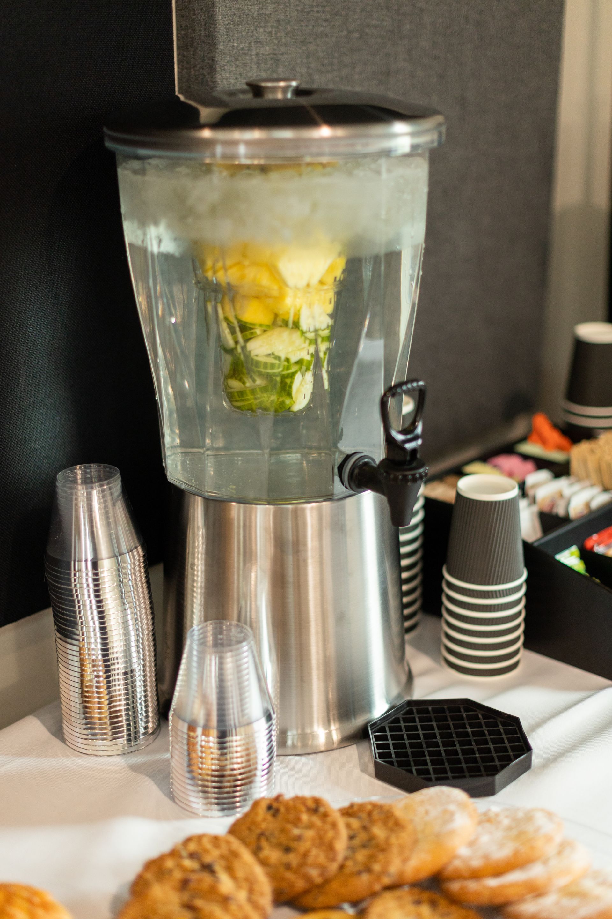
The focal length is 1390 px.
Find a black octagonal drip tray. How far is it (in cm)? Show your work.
Location: (449, 746)
Endpoints: (370, 741), (531, 752)
Span in pixels = √((531 − 370)² + (752 − 741)²) = 161 px
Real span ≈ 13.9 cm
Depth = focal length × real span ÷ span in pixels = 1390 × 13.9 ÷ 161 = 120.0 cm
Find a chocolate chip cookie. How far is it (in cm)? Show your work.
Location: (365, 855)
Endpoints: (316, 908), (399, 812)
Span in pixels = √((399 − 316)² + (908 − 812)²) = 127 px
Real span ≈ 9.3 cm
Depth = focal length × real span ÷ span in pixels = 1390 × 9.3 ÷ 127 = 101.8 cm
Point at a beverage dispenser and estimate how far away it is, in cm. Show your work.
Location: (284, 374)
Endpoints: (261, 80), (312, 751)
Span in pixels = √((312 − 261)² + (751 − 80)²) = 673 px
Real span ≈ 55.7 cm
Depth = focal length × real span ÷ span in pixels = 1390 × 55.7 ÷ 673 = 115.0 cm
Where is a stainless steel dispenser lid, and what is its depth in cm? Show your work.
Location: (278, 126)
Endpoints: (105, 129), (443, 123)
Span in pixels = √((443 − 105)² + (129 − 123)²) = 338 px
Real span ≈ 25.3 cm
Depth = focal length × real span ÷ span in pixels = 1390 × 25.3 ÷ 338 = 104.0 cm
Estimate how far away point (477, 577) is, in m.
1.300
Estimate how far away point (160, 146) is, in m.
1.033
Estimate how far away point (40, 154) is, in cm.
116.7
